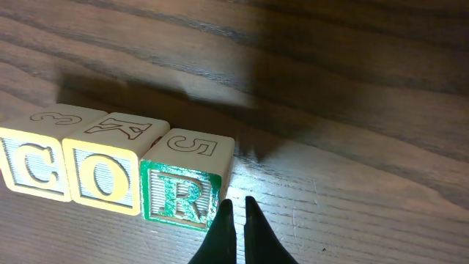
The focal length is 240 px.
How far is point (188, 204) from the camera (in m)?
0.09
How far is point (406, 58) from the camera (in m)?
0.09
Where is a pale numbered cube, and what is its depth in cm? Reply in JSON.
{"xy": [33, 133], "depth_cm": 8.7}
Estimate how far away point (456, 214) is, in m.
0.10
